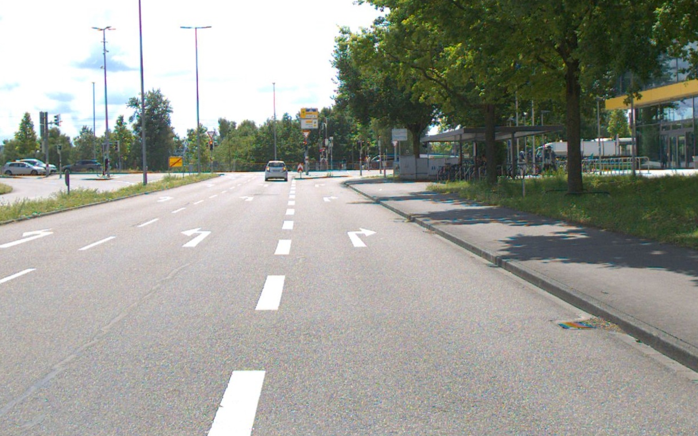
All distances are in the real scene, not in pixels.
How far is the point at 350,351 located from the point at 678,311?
3.33 metres

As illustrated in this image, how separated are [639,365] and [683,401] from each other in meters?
1.07

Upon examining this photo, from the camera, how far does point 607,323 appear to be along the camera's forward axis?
29.6 ft

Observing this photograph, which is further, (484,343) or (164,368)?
(484,343)

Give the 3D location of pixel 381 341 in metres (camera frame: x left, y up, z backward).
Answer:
(-0.28, -1.03, -8.25)

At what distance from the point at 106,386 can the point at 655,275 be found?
7.32 m

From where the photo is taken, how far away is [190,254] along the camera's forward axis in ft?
53.9

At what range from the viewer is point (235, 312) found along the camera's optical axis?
9987 mm

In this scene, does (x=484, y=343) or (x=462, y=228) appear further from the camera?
(x=462, y=228)

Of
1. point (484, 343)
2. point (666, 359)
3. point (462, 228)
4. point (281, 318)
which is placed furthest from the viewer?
point (462, 228)

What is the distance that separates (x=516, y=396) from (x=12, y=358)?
165 inches

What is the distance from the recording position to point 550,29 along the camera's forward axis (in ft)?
86.8

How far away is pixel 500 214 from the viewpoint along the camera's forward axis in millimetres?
24282

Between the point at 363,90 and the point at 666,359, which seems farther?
the point at 363,90

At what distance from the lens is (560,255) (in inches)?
560

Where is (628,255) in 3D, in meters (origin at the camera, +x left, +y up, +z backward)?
(-4.12, -0.53, -13.65)

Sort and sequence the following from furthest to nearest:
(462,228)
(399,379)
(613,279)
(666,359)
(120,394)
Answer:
1. (462,228)
2. (613,279)
3. (666,359)
4. (399,379)
5. (120,394)

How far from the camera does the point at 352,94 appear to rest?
209 feet

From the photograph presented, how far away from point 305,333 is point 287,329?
0.25 metres

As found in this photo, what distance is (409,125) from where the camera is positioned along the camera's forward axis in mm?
65470

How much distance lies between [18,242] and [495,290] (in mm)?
10991

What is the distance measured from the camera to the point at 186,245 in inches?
709

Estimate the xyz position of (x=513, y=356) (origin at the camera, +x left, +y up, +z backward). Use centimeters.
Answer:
(-135, -108, -766)
